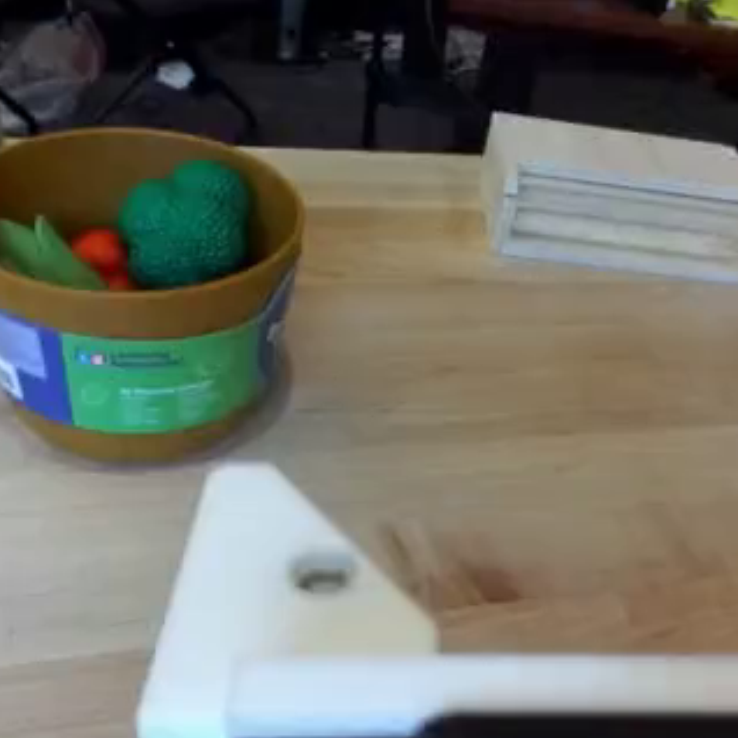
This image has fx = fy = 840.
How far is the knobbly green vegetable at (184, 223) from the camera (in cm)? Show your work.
Real size ≈ 5.6 cm
Edges: (117, 223), (249, 223)
Size in pixels = 249 - 117 = 132 px
Distance = focal length · real size / size in pixels = 840 · 5.6 / 132 = 35.6 cm
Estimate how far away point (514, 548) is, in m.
0.363
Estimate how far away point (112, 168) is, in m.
0.398
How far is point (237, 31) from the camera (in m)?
3.243
